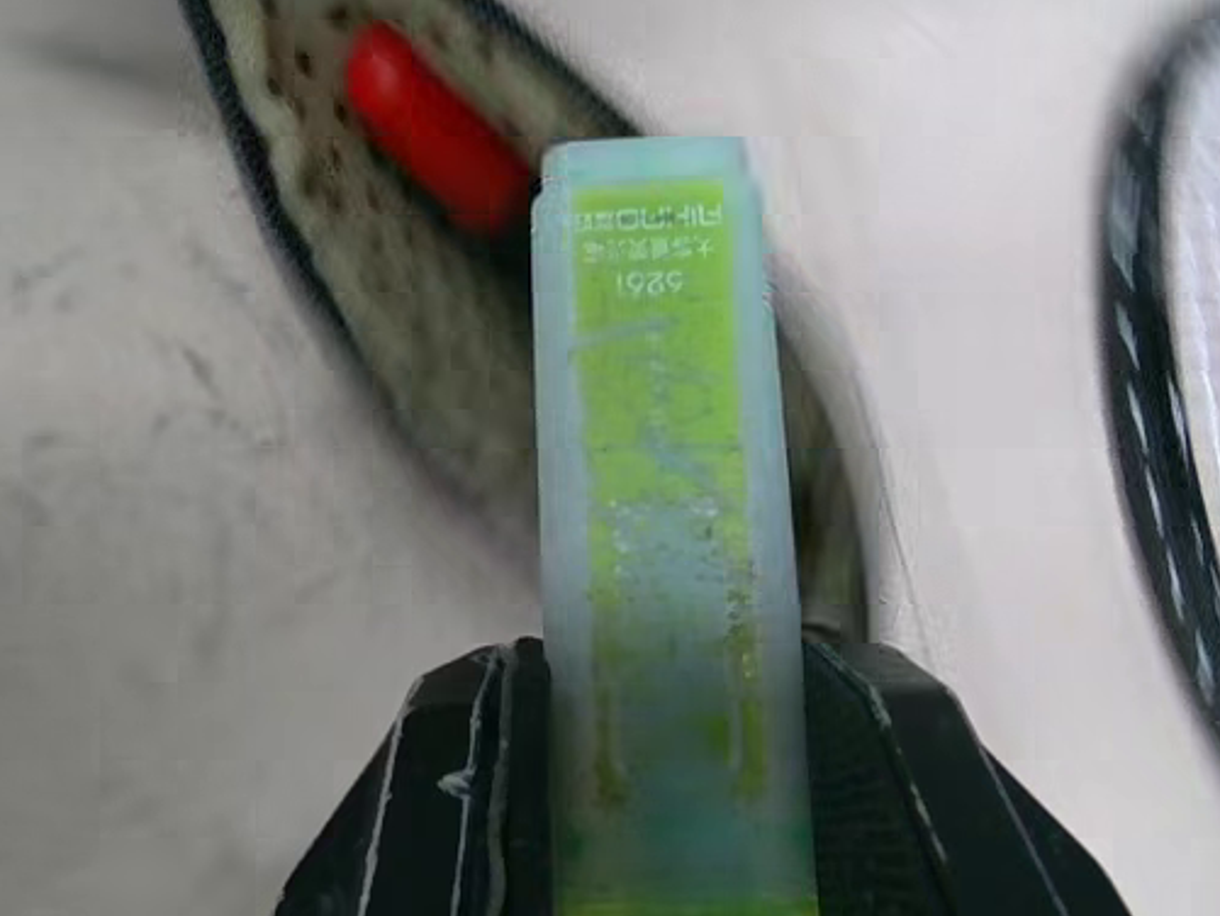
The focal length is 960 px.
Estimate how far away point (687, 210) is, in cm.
10.0
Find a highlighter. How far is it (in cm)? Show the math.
Position in the image: (663, 493)
Edges: (546, 654), (799, 641)
Size in pixels = sqrt((799 - 546)**2 + (654 - 641)**2) = 253 px
Physical size ~ 2.3 cm
Depth = focal length * physical size / size in pixels = 960 * 2.3 / 253 = 8.7 cm
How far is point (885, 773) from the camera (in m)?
0.068
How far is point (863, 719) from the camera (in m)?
0.074
